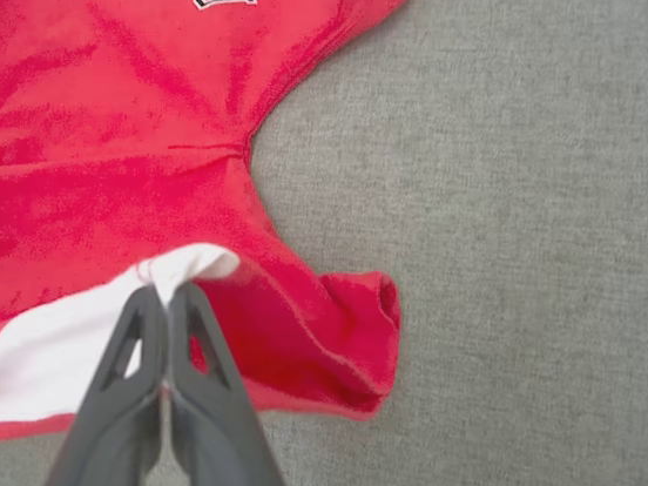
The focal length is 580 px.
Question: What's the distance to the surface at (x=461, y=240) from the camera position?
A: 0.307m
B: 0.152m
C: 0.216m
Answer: C

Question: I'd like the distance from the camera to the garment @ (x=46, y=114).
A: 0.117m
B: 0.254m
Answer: B

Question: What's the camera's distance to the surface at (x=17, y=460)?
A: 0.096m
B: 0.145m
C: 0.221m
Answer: C

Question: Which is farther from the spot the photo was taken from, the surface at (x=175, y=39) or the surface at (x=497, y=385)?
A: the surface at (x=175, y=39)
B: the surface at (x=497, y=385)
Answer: A

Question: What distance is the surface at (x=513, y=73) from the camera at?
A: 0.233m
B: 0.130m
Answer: A

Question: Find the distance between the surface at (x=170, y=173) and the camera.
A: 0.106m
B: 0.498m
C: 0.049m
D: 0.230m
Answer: D

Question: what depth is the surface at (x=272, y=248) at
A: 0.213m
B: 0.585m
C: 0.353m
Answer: A

